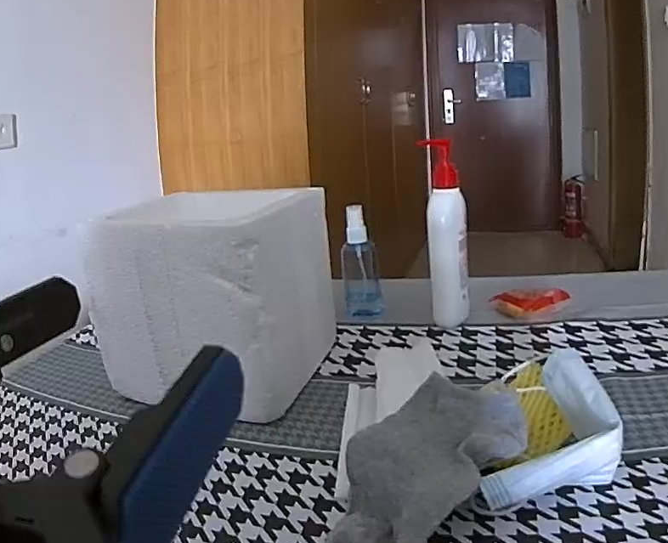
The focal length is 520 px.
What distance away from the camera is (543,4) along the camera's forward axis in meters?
3.353

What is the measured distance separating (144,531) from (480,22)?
4134mm

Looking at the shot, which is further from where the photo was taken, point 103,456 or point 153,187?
point 153,187

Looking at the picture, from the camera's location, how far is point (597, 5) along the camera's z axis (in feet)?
8.567

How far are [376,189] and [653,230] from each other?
50.98 inches

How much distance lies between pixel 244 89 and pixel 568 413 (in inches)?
61.16

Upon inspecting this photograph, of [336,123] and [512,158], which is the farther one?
[512,158]

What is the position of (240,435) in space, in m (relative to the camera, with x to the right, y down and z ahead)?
(-0.078, 0.129, 0.396)

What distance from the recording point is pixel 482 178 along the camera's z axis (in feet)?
12.767

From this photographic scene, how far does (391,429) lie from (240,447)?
5.44 inches

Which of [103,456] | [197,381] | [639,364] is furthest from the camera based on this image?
[639,364]

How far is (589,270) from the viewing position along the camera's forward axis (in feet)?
9.320

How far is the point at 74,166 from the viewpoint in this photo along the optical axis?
1407 mm

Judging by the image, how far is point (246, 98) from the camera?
5.385ft

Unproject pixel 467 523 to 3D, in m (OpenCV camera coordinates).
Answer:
(0.069, 0.151, 0.275)

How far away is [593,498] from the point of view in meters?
0.268

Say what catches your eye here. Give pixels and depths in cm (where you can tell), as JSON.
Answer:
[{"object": "houndstooth cloth", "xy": [542, 541], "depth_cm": 24.7}, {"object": "small blue spray bottle", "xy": [361, 265], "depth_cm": 59.5}, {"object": "red packet", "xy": [531, 301], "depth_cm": 53.5}, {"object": "yellow mesh sponge", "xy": [542, 410]}, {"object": "grey sock", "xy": [406, 482], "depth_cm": 26.7}, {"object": "white pump bottle", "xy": [449, 252], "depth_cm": 52.9}]

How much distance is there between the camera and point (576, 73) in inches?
134.95
